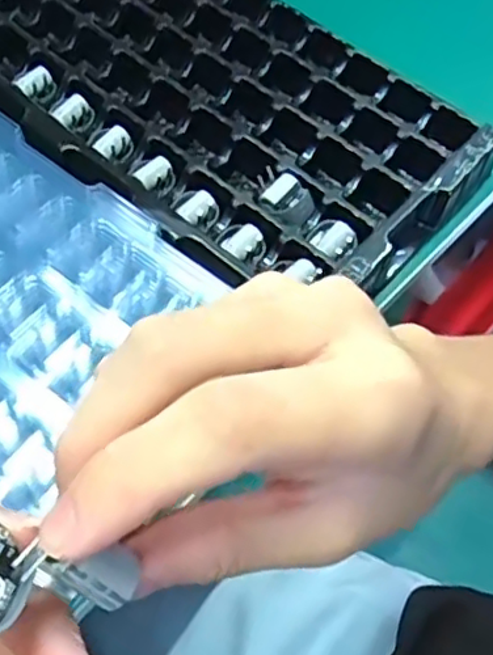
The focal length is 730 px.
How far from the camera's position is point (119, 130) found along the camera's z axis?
0.401 metres

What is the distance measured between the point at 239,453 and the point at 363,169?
0.303 meters

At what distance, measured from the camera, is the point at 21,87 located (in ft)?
1.357

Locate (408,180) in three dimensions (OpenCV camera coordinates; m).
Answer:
(0.099, -0.091, 0.449)

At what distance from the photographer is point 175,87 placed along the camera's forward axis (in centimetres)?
42.7

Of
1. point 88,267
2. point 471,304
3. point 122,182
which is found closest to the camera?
point 88,267

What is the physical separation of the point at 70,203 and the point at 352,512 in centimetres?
21.7

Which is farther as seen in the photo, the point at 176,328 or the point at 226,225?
the point at 226,225

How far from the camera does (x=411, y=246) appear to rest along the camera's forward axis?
1.418 feet

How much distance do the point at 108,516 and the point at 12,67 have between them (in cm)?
39.3

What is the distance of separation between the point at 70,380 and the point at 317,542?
15.4 cm

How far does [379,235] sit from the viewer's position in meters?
0.378

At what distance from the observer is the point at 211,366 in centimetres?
15.7

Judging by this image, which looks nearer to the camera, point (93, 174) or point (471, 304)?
point (93, 174)

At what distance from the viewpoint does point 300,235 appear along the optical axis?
38.5cm

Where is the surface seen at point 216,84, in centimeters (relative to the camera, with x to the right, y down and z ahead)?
(-1.9, -15.4, 45.4)

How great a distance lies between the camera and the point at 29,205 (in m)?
0.340

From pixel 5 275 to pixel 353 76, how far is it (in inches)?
10.58

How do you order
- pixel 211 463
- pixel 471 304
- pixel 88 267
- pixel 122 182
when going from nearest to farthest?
1. pixel 211 463
2. pixel 88 267
3. pixel 122 182
4. pixel 471 304

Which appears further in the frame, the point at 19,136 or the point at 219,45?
the point at 219,45

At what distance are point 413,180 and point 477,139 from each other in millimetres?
43

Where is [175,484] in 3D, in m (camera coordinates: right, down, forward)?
(-0.014, 0.030, 0.142)

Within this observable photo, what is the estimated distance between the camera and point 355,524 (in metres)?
0.183
